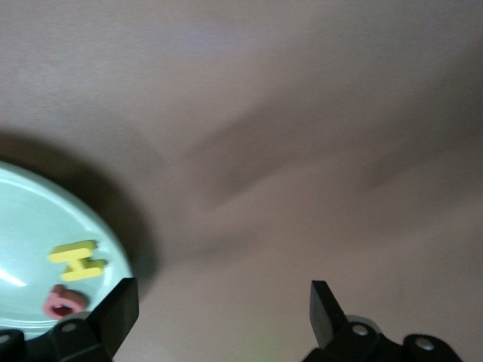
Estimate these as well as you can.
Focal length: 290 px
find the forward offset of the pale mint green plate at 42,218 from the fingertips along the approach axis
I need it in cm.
4.7 cm
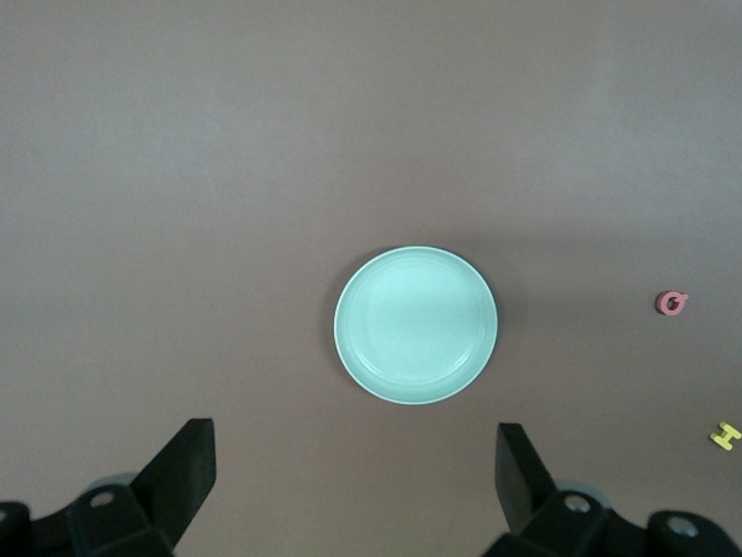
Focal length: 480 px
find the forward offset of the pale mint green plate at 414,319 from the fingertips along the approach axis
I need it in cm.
43.6 cm
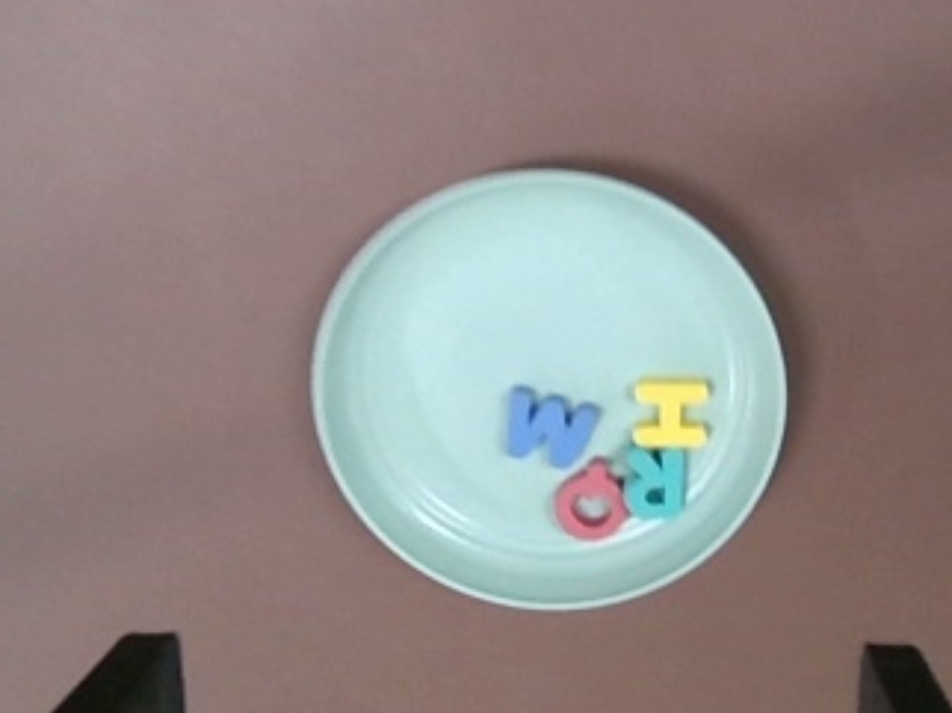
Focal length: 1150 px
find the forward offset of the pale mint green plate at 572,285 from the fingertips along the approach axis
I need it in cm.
33.6 cm
